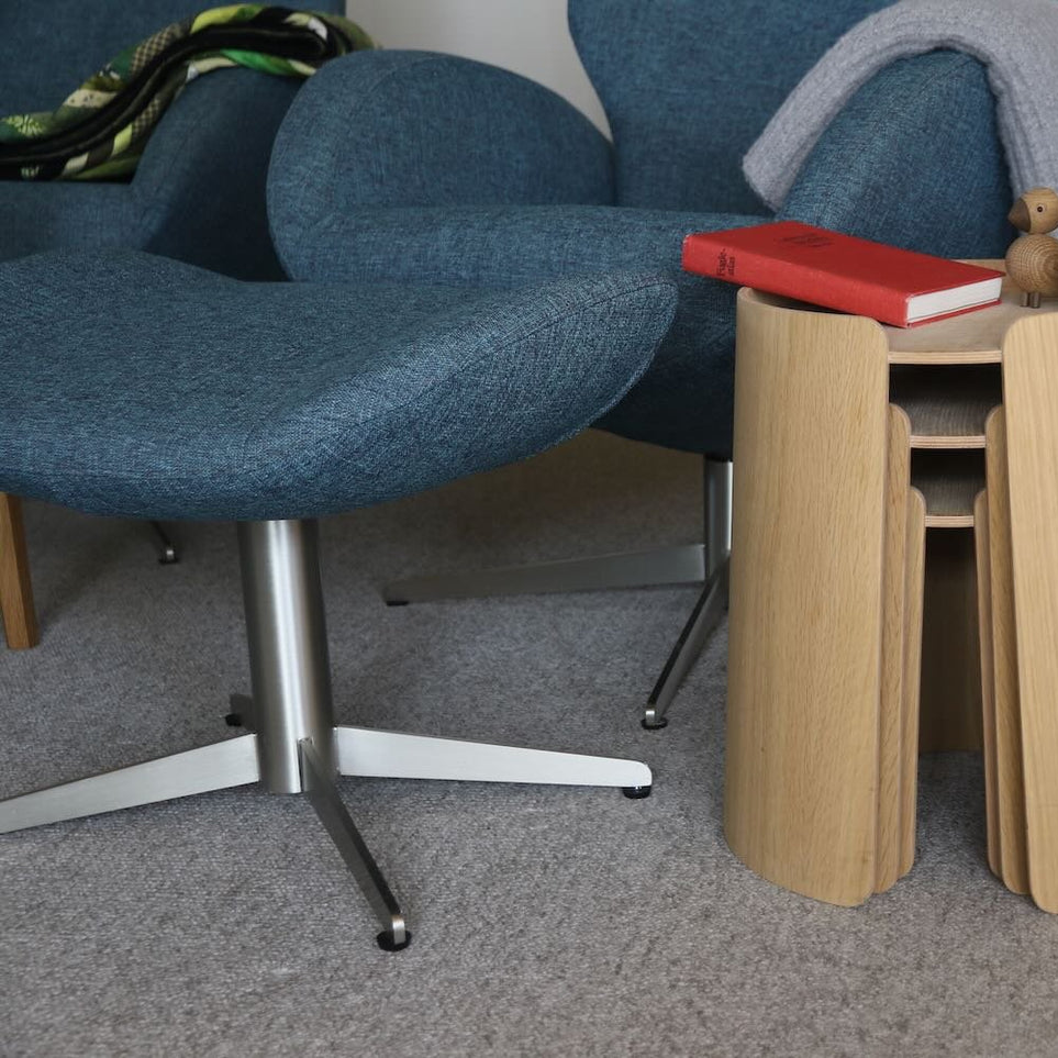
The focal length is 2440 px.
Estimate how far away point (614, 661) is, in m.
2.13
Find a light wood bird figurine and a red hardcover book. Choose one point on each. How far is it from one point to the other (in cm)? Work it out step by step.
Light wood bird figurine: pixel (1037, 245), depth ~ 169.3 cm
Red hardcover book: pixel (844, 271), depth ~ 164.2 cm
Offset in the image plane ~ 13.8 cm
Depth offset = 169.3 - 164.2 = 5.1 cm
Distance = sqrt(offset in the image plane**2 + depth offset**2) = sqrt(13.8**2 + 5.1**2) = 14.7 cm
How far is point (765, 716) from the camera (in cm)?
169.7
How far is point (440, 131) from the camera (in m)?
2.24
